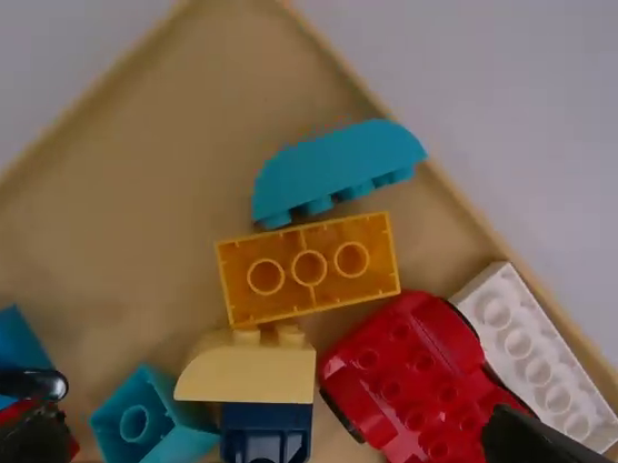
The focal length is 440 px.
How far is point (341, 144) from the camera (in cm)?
15.1
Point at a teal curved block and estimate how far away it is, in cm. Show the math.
Position in the image: (335, 170)
Opposite edges: (252, 198), (416, 140)
Apparent span = √((416 - 252)² + (198 - 140)²) = 174 px
Real span ≈ 6.3 cm
Depth = focal length × real span / apparent span = 440 × 6.3 / 174 = 15.9 cm
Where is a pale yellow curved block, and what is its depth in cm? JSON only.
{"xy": [246, 373], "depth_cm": 15.3}
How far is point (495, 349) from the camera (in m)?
0.180
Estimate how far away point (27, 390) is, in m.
0.151
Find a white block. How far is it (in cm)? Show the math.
Position in the image: (534, 355)
Opposite edges: (507, 386), (567, 345)
Apparent span = √((567 - 507)² + (386 - 345)²) = 73 px
Real span ≈ 3.1 cm
Depth = focal length × real span / apparent span = 440 × 3.1 / 73 = 18.7 cm
